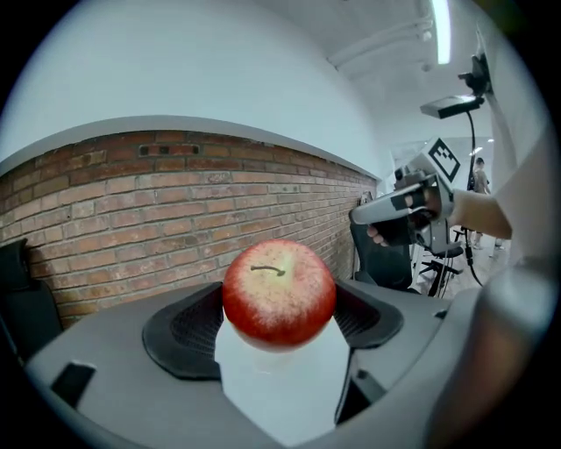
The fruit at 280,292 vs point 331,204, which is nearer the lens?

The fruit at 280,292 is nearer the lens.

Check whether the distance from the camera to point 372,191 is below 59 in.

no

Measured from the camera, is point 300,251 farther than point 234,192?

no

